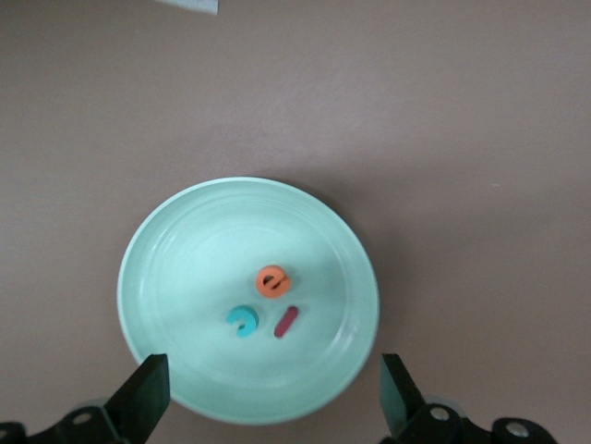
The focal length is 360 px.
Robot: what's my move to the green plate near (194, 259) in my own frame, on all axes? Left: 71mm, up: 26mm and forward: 118mm.
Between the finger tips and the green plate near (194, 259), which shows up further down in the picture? The finger tips.
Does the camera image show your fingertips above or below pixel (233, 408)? Above.
